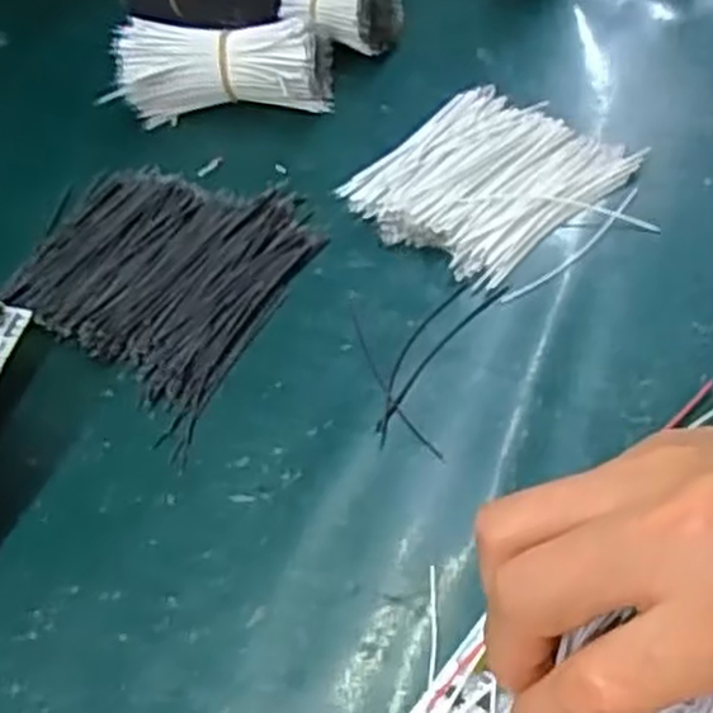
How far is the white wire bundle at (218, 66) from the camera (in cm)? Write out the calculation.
Edge pixels: (113, 76), (332, 78)
Physical size ≈ 9.9 cm
Size in the image = √((332 - 113)² + (78 - 76)²) = 219 px
Focal length ≈ 940 px
Depth = focal length · physical size / size in the image = 940 · 9.9 / 219 = 42.5 cm
